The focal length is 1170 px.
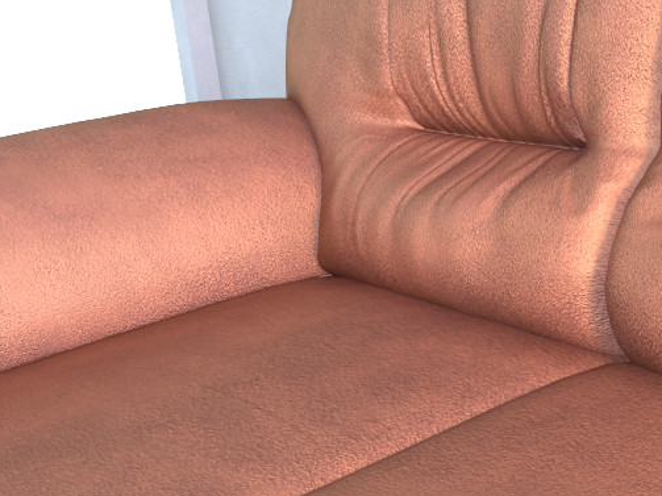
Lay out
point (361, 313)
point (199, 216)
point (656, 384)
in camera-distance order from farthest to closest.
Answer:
point (199, 216) → point (361, 313) → point (656, 384)

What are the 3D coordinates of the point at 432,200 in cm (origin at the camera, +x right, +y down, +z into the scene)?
(11, -5, 125)

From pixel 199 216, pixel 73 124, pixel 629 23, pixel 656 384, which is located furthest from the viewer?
pixel 73 124

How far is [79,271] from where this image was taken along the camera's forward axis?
4.46 ft

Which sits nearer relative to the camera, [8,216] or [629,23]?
[629,23]

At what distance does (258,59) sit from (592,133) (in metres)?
2.75

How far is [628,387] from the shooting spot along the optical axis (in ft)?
3.26

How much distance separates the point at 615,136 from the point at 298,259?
1.73 feet

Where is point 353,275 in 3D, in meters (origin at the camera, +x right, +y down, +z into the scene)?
(0.03, 0.03, 1.42)

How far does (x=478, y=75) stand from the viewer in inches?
50.6

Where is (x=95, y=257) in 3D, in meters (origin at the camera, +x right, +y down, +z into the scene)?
(-0.27, 0.01, 1.37)

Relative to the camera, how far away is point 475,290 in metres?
1.18

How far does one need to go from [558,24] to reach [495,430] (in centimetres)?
43

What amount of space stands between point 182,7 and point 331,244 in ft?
8.86

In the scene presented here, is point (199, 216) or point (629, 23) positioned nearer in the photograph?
point (629, 23)

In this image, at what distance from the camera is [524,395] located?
3.37 feet

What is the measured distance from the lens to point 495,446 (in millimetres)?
921

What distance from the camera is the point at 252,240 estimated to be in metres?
1.47

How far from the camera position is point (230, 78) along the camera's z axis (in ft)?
13.1

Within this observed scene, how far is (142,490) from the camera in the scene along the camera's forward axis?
943mm

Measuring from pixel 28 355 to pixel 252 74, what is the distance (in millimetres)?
2608

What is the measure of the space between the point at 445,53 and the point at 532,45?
151 millimetres

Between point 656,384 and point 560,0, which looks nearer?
point 656,384
